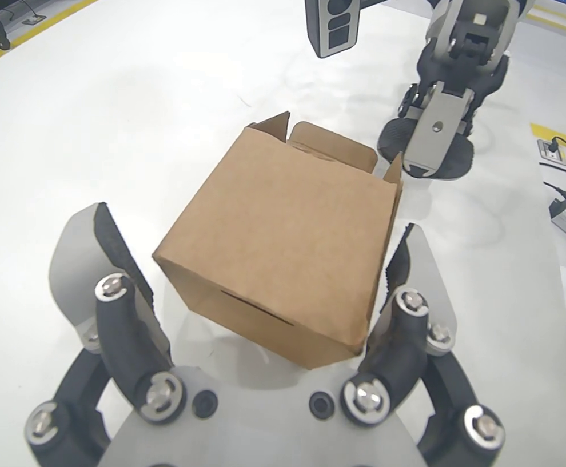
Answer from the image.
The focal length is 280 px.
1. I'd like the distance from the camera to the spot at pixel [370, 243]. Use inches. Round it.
Maybe 4 in.
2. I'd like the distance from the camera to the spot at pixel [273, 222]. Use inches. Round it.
Maybe 4 in.
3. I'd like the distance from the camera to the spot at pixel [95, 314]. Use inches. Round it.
Maybe 3 in.
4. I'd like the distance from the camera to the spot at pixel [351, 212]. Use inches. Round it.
Maybe 5 in.
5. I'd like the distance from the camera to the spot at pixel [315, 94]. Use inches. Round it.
Maybe 11 in.
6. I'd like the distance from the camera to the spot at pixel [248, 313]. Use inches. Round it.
Maybe 4 in.
